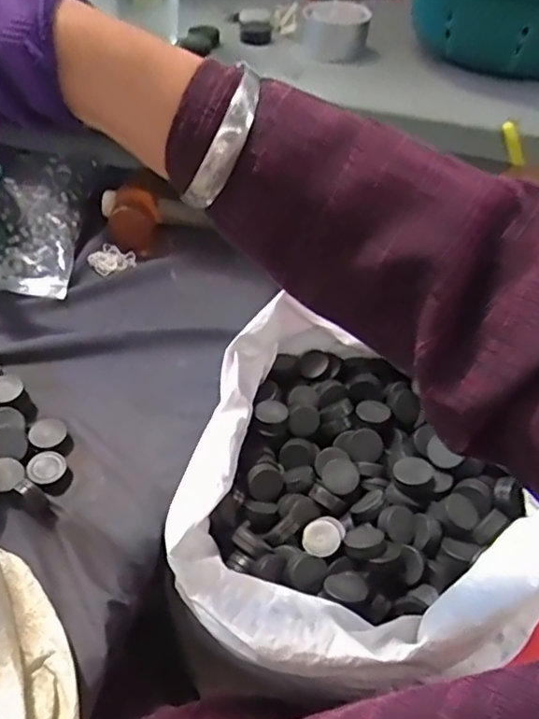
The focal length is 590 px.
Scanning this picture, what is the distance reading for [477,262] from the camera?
10.06 inches

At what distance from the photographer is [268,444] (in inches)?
22.73

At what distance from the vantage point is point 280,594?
1.378 feet

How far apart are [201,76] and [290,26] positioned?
20.28 inches

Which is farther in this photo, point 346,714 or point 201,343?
point 201,343

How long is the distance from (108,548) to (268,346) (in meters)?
0.26

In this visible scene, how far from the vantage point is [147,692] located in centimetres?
71.8

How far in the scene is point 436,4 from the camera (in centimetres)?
62.1

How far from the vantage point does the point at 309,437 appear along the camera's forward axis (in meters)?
0.60

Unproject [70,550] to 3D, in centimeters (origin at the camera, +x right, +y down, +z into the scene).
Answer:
(-15.4, 14.8, 41.9)

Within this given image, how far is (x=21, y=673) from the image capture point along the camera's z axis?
1.113ft

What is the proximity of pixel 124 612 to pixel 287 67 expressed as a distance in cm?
53.6

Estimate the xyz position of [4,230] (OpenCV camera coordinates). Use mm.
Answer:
(-307, -142, 667)

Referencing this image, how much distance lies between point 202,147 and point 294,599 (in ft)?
1.02

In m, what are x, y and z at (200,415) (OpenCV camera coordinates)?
(-0.067, 0.056, 0.535)

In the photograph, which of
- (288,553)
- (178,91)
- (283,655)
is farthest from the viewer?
(288,553)

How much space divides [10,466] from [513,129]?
0.50m

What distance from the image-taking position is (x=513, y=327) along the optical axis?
252mm

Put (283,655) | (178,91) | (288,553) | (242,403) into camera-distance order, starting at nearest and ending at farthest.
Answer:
(178,91) < (283,655) < (288,553) < (242,403)

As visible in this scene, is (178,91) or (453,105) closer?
(178,91)

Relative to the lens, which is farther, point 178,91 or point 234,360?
point 234,360

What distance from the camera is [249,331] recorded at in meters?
0.58

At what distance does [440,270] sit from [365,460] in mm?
349
